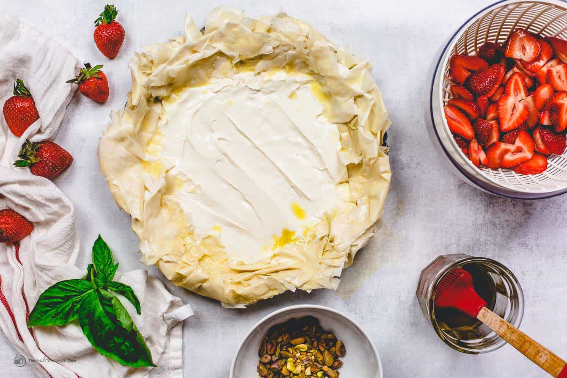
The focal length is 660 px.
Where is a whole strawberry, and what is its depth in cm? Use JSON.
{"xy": [43, 158], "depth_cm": 64.7}
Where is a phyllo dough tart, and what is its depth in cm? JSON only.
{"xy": [250, 158], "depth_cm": 65.1}
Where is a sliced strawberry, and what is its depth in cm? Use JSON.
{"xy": [486, 81], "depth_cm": 61.4}
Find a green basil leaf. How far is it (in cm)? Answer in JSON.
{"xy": [113, 330], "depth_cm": 62.0}
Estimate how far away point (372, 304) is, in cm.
67.7
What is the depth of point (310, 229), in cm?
65.0
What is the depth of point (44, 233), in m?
0.656
